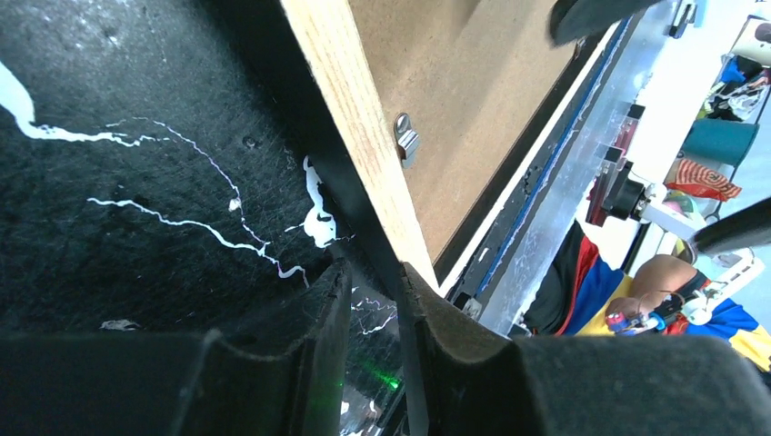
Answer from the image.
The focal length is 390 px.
From the wrist camera view, is the brown backing board near (466, 65) on the gripper's left side? True or false? Answer: False
How far are you from the small metal clip near (408, 140)? Measure from the fingertips. In cm, please. Roughly is fine. Answer: 5 cm
remaining end effector advance to the brown backing board near (466, 65) (cm)? Roughly is fine. Answer: 5 cm
